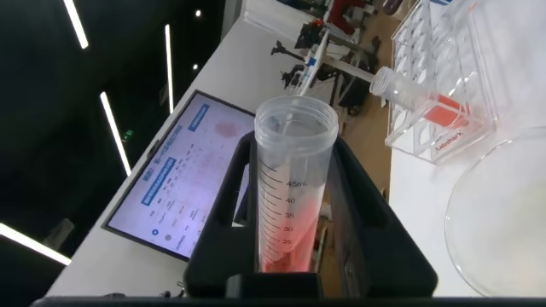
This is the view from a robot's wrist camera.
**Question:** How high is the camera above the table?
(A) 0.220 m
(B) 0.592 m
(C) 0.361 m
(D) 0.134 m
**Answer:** A

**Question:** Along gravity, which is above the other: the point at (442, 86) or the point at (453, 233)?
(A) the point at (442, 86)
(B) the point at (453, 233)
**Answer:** A

